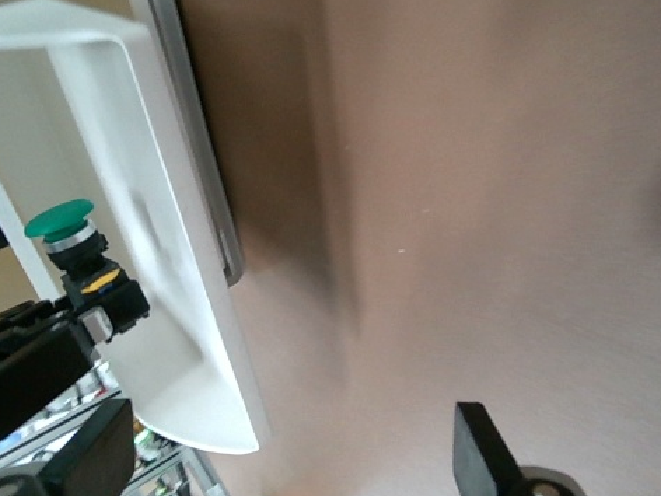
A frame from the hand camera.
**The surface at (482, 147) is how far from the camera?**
Approx. 20.3 cm.

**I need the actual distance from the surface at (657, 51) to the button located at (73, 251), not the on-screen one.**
Approx. 32.6 cm.

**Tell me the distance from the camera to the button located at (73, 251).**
Approx. 34.3 cm.

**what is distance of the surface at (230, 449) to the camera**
Approx. 34.0 cm.

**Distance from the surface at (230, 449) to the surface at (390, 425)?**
Approx. 11.1 cm.

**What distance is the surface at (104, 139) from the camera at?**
Approx. 37.4 cm.

